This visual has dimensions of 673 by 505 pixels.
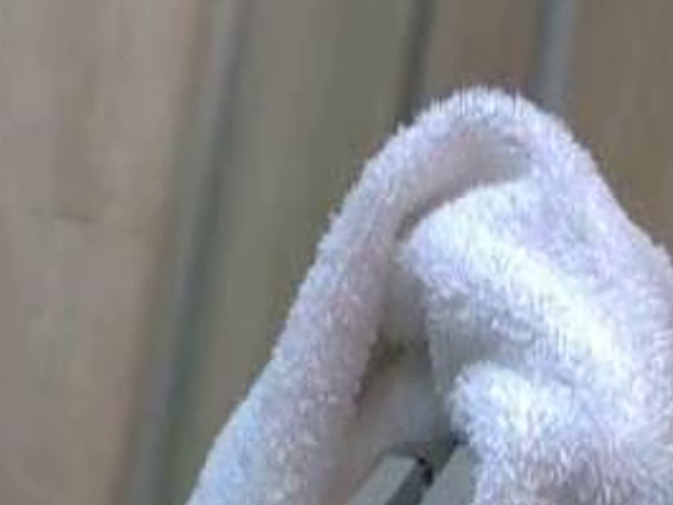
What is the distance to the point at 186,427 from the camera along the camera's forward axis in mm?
796

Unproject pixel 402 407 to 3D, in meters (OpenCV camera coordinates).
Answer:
(0.017, 0.028, 0.203)

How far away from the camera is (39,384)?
2.591ft

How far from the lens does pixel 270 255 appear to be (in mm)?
822

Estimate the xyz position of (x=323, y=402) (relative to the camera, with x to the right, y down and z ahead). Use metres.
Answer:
(-0.002, 0.026, 0.200)

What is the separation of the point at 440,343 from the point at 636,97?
90.5 cm

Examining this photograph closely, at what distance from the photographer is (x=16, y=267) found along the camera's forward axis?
775 millimetres

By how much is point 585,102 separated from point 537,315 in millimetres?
851

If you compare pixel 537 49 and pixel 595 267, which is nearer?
pixel 595 267

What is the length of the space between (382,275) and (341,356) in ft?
0.057

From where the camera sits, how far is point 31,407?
2.594ft

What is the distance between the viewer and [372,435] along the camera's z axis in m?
0.204

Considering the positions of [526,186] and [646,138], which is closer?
[526,186]

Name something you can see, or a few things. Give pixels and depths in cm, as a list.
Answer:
- towel (511,313): 18.1 cm

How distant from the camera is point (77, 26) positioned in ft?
2.523

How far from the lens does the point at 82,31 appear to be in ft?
2.525

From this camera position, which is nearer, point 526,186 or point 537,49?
point 526,186

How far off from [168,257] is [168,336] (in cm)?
5.3
